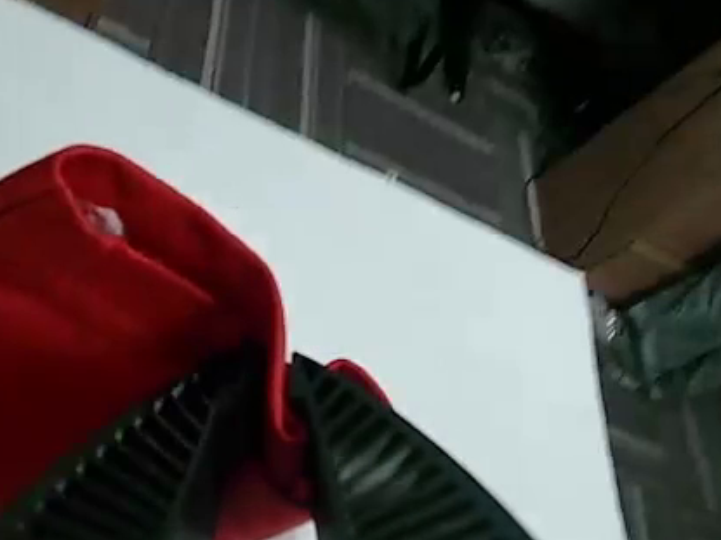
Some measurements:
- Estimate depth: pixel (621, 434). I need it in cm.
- The depth is 217.5 cm.
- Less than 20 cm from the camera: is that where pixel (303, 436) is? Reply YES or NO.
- YES.
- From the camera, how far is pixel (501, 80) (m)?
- Maybe 2.781 m.
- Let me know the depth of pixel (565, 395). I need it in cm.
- Close to 58.7 cm.
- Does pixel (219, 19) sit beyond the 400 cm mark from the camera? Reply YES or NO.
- NO.
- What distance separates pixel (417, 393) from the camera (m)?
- Depth: 0.499 m.
